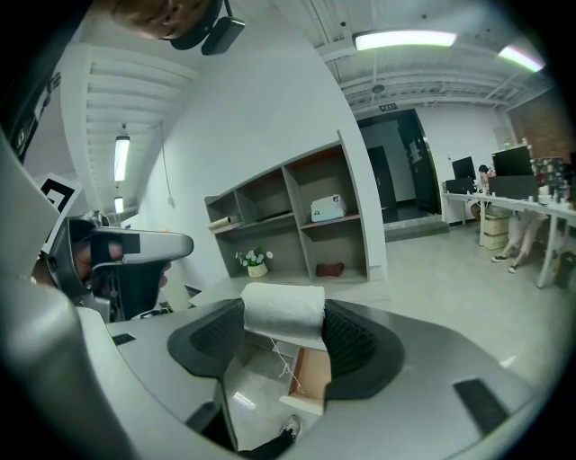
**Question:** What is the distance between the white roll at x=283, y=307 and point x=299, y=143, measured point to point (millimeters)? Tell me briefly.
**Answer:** As the crow flies, the white roll at x=283, y=307 to point x=299, y=143 is 694 mm.

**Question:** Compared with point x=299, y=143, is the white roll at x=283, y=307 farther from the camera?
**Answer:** No

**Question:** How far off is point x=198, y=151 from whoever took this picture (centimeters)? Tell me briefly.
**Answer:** Seen from the camera, point x=198, y=151 lies at a depth of 91.3 cm.

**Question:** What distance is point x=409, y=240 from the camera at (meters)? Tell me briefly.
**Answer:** Point x=409, y=240 lies at roughly 2.120 m from the camera.

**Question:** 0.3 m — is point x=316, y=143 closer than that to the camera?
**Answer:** No

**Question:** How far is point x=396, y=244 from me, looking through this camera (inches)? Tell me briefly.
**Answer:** Point x=396, y=244 sits 85.0 in from the camera.

